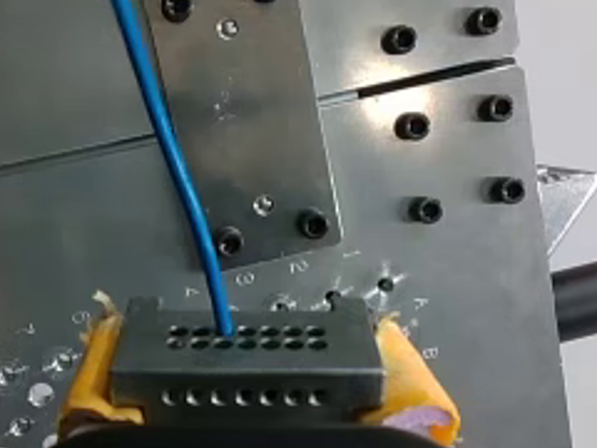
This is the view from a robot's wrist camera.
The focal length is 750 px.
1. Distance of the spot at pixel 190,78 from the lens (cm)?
About 24.8 centimetres
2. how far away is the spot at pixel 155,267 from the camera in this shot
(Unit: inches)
About 10.2 inches
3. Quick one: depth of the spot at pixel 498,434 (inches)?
About 11.6 inches
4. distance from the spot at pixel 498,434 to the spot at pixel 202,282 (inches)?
About 5.1 inches
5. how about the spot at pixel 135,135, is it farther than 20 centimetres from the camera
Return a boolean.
True
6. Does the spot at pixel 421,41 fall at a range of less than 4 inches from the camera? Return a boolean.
False
